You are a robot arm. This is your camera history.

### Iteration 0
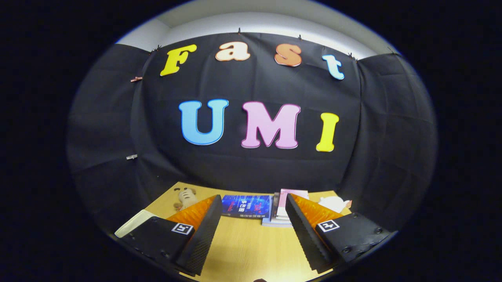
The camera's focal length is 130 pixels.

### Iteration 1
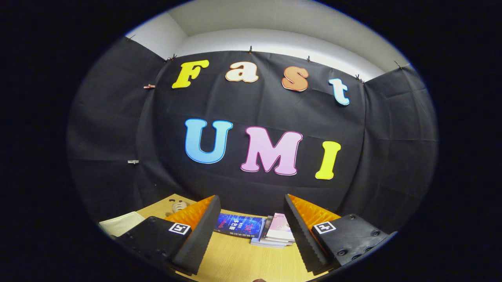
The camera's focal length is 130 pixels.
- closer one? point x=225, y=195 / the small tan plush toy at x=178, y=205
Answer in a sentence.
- Of the small tan plush toy at x=178, y=205 and point x=225, y=195, the one nearer the lens is the small tan plush toy at x=178, y=205.
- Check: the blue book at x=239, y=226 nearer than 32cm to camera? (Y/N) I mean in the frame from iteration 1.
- N
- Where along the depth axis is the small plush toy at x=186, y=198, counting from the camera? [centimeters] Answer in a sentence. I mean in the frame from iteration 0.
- By my estimate, the small plush toy at x=186, y=198 is 57.8cm from the camera.
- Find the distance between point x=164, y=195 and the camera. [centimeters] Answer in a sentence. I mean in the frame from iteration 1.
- From where the picture was taken, point x=164, y=195 is about 87.0cm away.
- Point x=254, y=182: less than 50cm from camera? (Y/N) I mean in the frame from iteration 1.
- N
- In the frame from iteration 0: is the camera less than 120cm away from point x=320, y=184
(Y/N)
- Y
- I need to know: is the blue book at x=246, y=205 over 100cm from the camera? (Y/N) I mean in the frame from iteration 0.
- N
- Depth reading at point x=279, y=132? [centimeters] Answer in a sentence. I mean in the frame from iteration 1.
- The camera depth at point x=279, y=132 is 79.7cm.
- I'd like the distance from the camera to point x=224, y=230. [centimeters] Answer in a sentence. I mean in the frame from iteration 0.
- Seen from the camera, point x=224, y=230 lies at a depth of 43.8cm.
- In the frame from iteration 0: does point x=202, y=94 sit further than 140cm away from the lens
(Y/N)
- N
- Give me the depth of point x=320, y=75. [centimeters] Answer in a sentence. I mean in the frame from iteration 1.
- The distance between the lens and point x=320, y=75 is 79.1cm.
